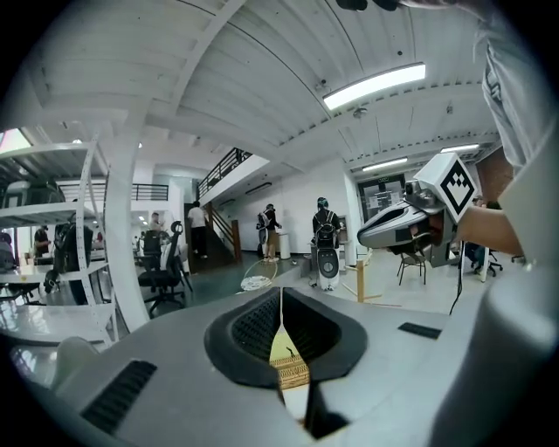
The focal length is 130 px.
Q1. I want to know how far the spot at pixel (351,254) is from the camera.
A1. 2.92 meters.

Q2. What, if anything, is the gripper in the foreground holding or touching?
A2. A pale yellow, brush-like object

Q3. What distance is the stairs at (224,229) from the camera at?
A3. 4.29 meters.

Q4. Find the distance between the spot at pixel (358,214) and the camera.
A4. 3.75 meters.

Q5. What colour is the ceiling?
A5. White

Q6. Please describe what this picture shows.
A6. The picture shows a wide-angle view of a large indoor workspace with several people, a staircase, shelving and office chairs, with a grey device in the foreground and a hand-held device bearing a black-and-white marker on the right.

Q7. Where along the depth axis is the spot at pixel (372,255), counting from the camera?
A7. 3.49 meters.

